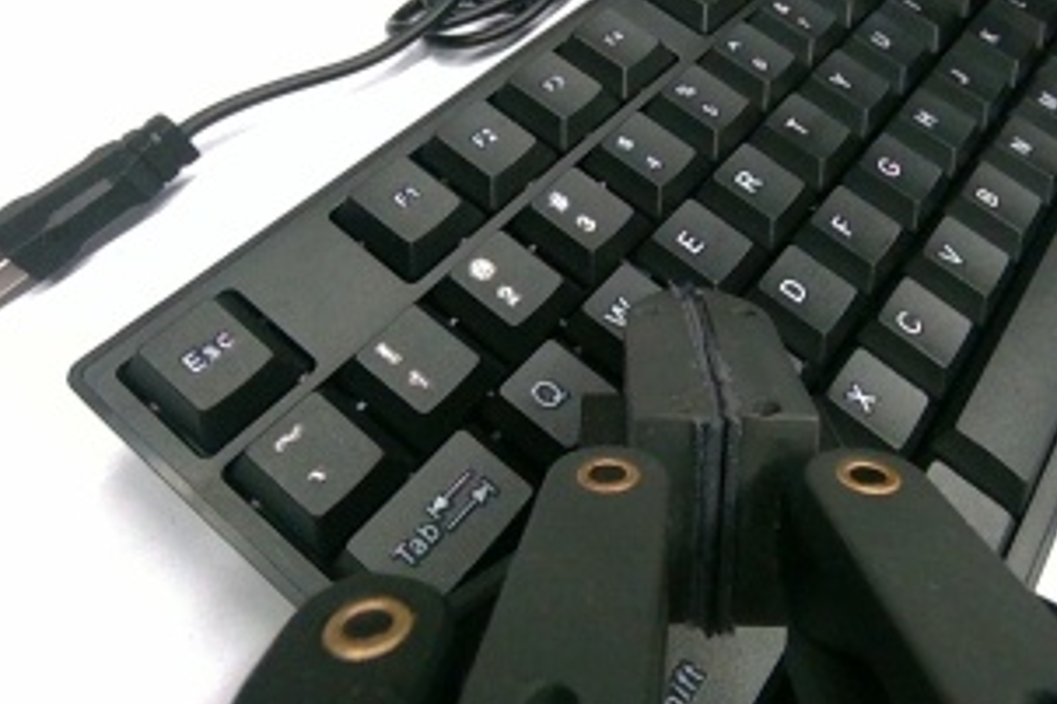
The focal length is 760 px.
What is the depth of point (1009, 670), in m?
0.048
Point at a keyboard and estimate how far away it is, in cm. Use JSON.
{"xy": [866, 120], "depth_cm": 15.6}
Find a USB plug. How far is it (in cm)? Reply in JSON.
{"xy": [43, 229], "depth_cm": 12.6}
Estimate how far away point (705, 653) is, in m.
0.086
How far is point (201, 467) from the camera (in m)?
0.101
